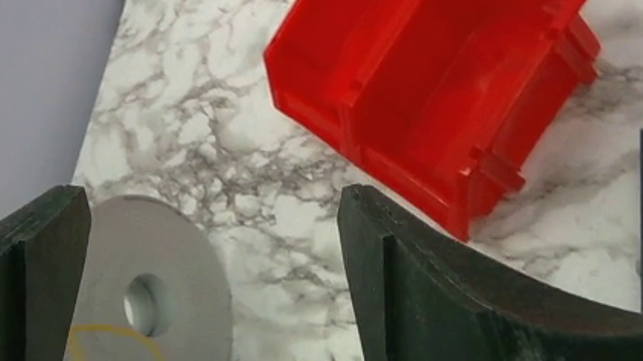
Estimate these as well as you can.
How far should you strafe to line up with the grey spool? -> Left: 6.9 centimeters.
How far should you strafe to line up with the red bin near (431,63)? -> Right: 16.8 centimeters.
how far ahead along the gripper direction is the red bin -> Approx. 26.9 centimeters.
